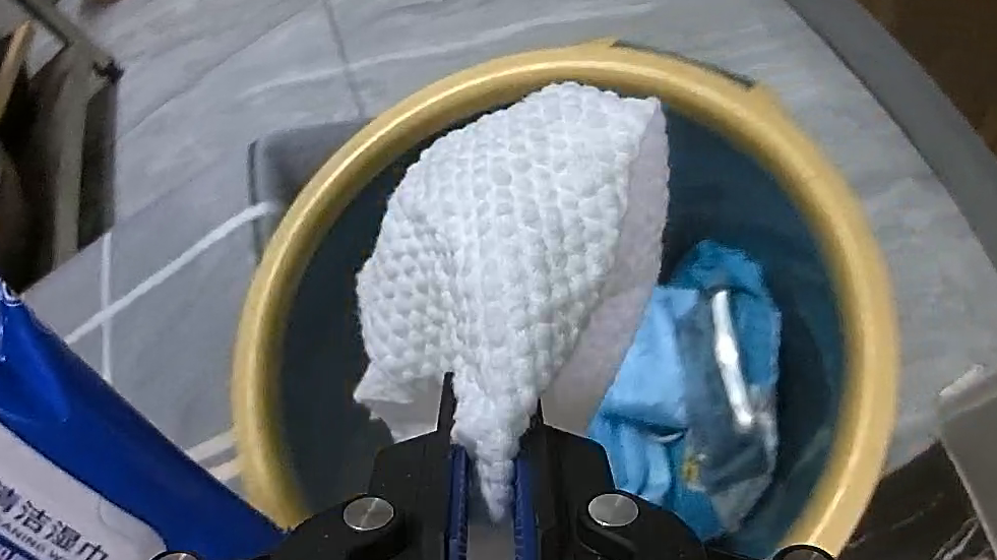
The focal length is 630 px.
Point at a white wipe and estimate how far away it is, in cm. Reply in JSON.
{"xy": [510, 274], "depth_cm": 10.2}
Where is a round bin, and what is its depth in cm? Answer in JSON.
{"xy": [753, 183], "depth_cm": 24.5}
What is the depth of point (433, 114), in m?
0.281
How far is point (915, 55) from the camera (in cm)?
37.7
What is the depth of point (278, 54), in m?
0.773
